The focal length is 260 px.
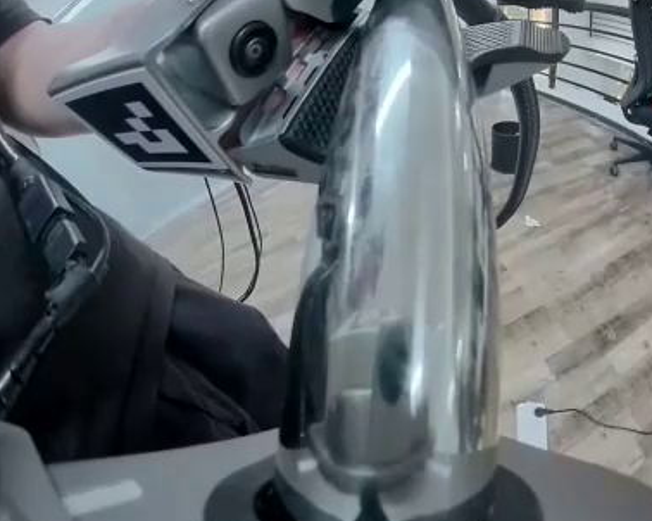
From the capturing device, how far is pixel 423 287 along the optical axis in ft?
0.186

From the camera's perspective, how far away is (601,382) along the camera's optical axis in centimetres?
49.6

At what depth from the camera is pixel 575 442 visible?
0.438m

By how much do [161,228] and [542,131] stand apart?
355.3 cm

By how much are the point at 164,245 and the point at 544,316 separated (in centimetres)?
278.3

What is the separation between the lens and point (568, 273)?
2.552 ft

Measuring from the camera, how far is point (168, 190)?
2.548m

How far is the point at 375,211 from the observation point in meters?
0.065

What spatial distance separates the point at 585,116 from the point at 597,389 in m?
2.295

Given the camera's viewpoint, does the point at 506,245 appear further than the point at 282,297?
No

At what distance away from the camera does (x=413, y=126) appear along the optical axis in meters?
0.070

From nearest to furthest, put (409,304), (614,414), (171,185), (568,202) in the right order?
(409,304)
(614,414)
(568,202)
(171,185)

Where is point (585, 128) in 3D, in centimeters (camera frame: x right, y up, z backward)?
(188.8, 110.6, -130.9)

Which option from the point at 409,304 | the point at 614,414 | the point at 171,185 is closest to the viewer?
the point at 409,304

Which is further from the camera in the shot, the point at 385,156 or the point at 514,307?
the point at 514,307

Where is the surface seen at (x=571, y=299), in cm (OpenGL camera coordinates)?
(91.7, -12.6, -71.2)

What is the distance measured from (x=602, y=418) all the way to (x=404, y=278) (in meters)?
1.004

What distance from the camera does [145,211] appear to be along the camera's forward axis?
2.610m

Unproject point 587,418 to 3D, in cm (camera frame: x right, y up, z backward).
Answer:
(77.6, -47.4, -45.9)

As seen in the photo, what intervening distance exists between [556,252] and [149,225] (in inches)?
136.01

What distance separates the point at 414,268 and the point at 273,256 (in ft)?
5.183

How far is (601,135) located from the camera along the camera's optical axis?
120.3 cm

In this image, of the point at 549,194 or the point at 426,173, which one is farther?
the point at 549,194
